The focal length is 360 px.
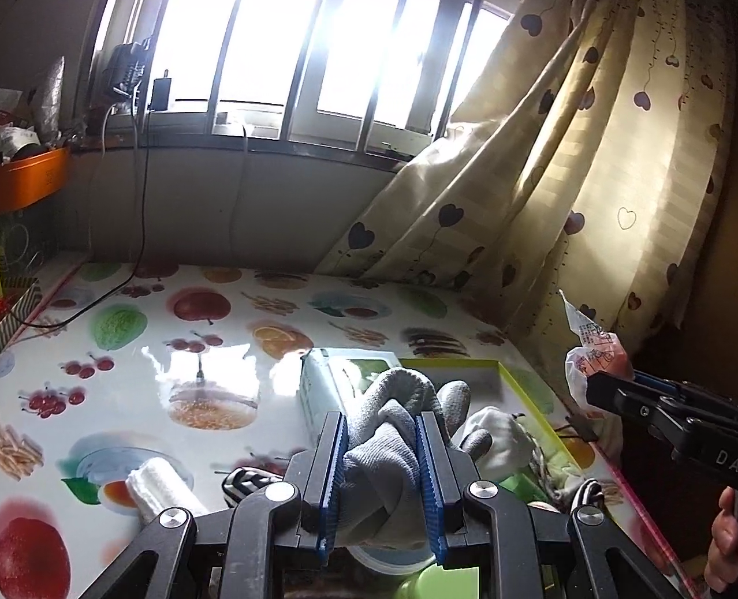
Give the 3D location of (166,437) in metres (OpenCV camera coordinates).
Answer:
(-0.182, 0.118, 0.262)

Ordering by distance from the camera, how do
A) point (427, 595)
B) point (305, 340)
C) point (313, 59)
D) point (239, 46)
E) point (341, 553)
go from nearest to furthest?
point (427, 595) → point (341, 553) → point (305, 340) → point (239, 46) → point (313, 59)

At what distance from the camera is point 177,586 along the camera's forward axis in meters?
0.04

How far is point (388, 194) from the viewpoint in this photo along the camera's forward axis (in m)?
0.62

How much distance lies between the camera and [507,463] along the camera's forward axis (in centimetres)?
25.4

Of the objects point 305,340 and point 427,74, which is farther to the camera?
point 427,74

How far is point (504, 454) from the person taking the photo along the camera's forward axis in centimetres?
25.5

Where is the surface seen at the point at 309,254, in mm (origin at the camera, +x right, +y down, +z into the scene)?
(-111, -85, 662)

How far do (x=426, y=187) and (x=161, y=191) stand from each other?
469 mm

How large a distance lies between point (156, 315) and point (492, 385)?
17.98 inches

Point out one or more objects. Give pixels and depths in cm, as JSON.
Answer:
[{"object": "rolled white cloth", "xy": [160, 491], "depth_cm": 19.2}, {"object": "bunched-up grey work glove", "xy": [391, 442], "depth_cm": 10.2}, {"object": "wet wipes pack", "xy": [321, 390], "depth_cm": 29.4}, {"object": "fruit-print tablecloth", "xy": [119, 385], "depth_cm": 29.4}, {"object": "box", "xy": [481, 386], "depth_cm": 43.1}]

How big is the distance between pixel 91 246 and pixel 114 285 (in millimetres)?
175

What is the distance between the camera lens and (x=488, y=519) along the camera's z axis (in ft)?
0.21

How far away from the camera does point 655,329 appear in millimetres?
780

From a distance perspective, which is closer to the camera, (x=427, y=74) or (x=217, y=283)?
(x=217, y=283)

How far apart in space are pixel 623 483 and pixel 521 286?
0.48 metres

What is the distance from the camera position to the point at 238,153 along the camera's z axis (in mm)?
557

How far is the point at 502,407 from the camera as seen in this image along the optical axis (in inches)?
15.79
